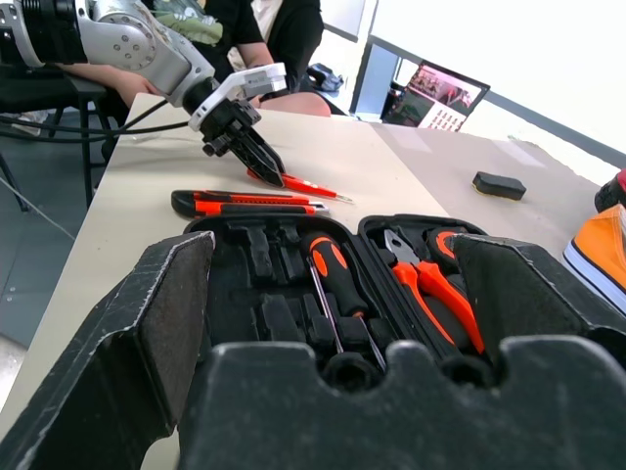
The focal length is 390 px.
**Which of pixel column 424, row 305 and pixel column 96, row 211 is at the greater distance from the camera?**
pixel column 96, row 211

**In this image, is pixel column 239, row 132 over 70 centimeters away from the camera?**
nope

**depth from camera for pixel column 201, row 180
No need to be exact.**
41 centimeters

**From the camera's point of view, is pixel column 320, row 258 more than 60 centimeters away?**
nope

**Can you tell me which is farther away, pixel column 268, row 333 or pixel column 476, row 105?**
pixel column 476, row 105

**Pixel column 424, row 305 is how far from pixel column 201, row 180? No need to be exact.**
26 centimeters

